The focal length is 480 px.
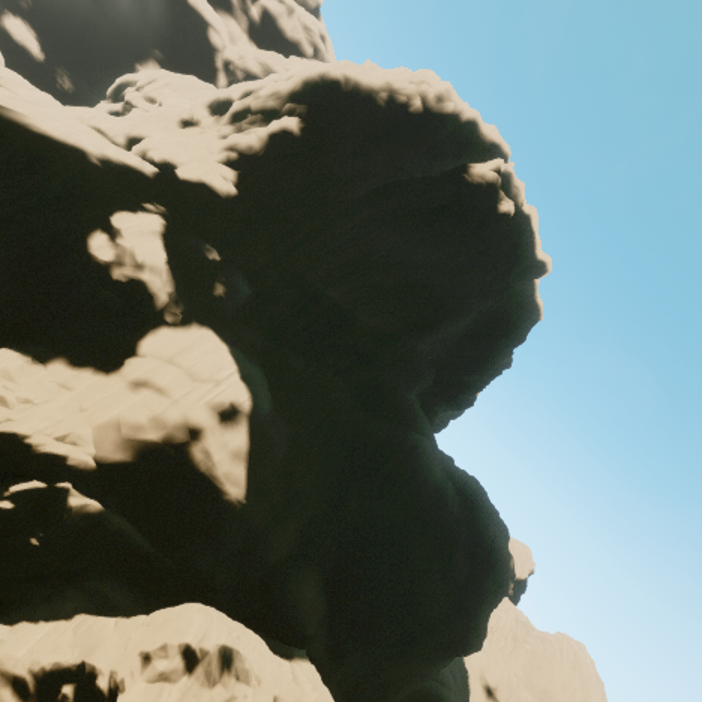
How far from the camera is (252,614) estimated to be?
93.9 feet

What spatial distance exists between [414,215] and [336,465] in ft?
60.5

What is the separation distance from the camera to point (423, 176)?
32.7 meters

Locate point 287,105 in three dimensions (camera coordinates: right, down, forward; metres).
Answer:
(-3.90, -15.48, 31.81)

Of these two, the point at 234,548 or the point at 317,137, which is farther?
the point at 317,137

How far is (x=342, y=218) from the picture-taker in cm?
3421

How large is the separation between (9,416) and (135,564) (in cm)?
974

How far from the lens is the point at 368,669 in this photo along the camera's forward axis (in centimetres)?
3333

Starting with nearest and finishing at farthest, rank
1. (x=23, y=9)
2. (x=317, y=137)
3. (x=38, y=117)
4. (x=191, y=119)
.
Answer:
(x=38, y=117)
(x=317, y=137)
(x=191, y=119)
(x=23, y=9)

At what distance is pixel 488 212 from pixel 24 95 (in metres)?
27.7

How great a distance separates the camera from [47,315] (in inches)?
991

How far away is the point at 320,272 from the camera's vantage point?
37.1 meters

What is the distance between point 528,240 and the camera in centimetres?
3925

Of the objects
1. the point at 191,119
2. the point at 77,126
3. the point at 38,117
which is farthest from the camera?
the point at 191,119

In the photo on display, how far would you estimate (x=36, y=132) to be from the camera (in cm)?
2349

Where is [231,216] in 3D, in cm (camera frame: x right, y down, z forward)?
(-727, -827, 3098)

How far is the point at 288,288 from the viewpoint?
34838 mm

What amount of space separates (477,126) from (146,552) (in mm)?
33059

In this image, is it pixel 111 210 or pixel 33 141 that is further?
pixel 111 210

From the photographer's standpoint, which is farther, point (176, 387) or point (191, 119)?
point (191, 119)

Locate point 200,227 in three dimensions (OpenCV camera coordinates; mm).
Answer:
(-9013, -7440, 30387)

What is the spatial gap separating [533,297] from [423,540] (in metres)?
24.9

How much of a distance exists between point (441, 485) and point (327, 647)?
52.8ft
